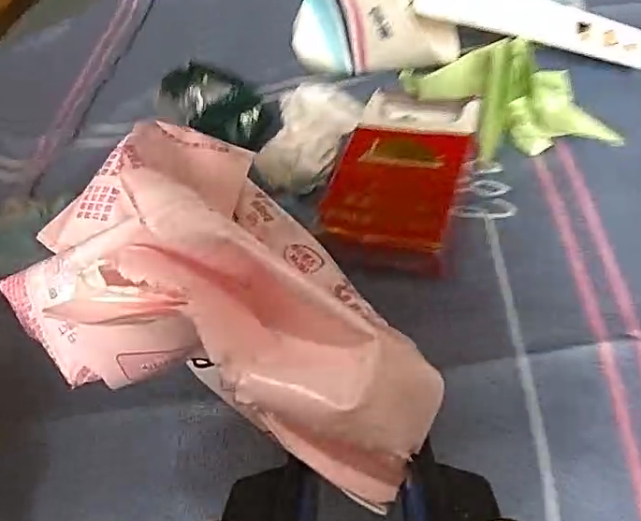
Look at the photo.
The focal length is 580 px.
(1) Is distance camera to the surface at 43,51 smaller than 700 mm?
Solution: yes
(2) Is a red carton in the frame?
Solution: yes
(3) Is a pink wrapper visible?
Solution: yes
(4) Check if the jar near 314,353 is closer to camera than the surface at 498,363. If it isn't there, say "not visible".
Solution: not visible
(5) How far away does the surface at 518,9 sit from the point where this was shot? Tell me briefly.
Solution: Roughly 265 mm from the viewpoint.
